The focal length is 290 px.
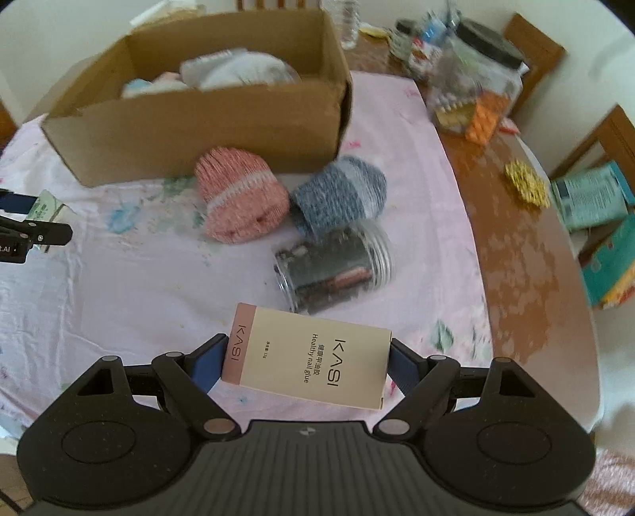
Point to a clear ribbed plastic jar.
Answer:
(333, 274)

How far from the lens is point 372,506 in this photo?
3.5cm

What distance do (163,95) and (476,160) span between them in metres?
0.345

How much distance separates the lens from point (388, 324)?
0.708 feet

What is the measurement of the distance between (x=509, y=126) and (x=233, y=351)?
1.638 feet

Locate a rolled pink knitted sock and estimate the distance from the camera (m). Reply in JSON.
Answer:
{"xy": [241, 199], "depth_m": 0.217}

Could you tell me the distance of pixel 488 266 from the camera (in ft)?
0.800

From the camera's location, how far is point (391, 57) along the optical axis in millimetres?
410

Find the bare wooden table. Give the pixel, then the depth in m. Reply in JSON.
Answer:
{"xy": [516, 238], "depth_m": 0.261}

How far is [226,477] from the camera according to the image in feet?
0.133

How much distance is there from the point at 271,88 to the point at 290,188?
0.330 ft

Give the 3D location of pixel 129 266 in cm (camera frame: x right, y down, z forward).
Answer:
(-15.6, -0.5, 22.6)

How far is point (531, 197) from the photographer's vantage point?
27.8 centimetres

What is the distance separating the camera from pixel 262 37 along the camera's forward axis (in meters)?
0.296

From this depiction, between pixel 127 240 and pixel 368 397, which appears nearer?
pixel 368 397

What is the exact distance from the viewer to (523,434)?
0.144ft

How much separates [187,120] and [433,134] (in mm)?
283

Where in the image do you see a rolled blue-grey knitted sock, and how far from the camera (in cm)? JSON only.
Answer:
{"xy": [341, 197], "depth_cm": 21.8}

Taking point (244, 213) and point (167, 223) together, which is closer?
point (244, 213)

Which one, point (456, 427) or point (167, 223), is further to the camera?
point (167, 223)

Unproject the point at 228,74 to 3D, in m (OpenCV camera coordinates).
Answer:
(-0.065, -0.164, 0.198)
